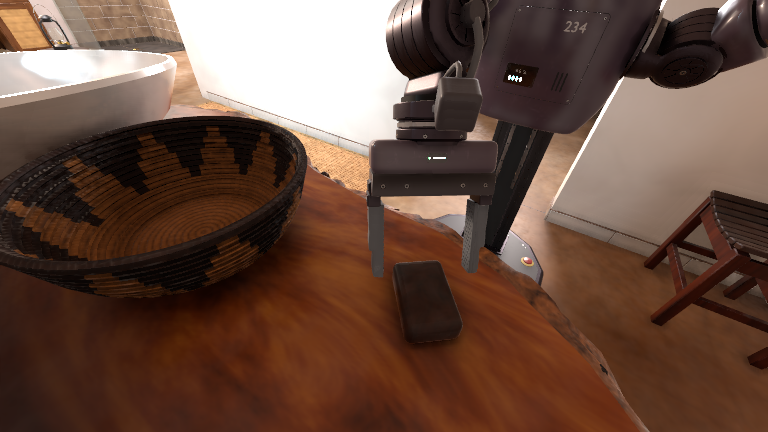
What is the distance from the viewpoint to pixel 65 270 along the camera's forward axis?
0.208 m

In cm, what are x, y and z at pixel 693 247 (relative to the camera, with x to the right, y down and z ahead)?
(144.4, 14.7, 131.6)

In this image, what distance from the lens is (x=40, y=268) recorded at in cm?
20.6

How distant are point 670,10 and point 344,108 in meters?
1.723

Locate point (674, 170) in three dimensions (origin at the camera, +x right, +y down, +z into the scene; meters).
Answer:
(1.322, -0.207, 1.283)

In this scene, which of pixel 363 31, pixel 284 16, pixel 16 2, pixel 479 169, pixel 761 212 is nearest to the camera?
pixel 479 169

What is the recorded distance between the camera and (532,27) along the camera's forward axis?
55.7cm

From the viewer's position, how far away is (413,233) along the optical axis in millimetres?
416

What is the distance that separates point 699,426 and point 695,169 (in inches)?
39.71

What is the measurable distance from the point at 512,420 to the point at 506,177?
82.9 centimetres

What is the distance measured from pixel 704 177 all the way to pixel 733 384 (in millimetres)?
826

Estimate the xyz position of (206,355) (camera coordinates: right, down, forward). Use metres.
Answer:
(-0.171, 0.134, 0.272)

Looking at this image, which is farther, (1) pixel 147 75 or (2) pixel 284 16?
(2) pixel 284 16

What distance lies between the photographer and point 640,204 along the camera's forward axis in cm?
142.3

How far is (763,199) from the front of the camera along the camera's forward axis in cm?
118.0

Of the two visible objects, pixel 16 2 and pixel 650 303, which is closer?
pixel 650 303

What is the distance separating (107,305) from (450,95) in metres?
0.404

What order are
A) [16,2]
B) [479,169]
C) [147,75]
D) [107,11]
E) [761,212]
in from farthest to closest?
[107,11] → [16,2] → [761,212] → [147,75] → [479,169]

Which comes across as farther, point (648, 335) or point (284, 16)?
point (284, 16)

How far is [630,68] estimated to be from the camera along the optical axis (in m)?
0.530

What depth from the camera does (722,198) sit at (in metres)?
1.162

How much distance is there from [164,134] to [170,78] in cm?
10.9

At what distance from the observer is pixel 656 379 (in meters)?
1.044
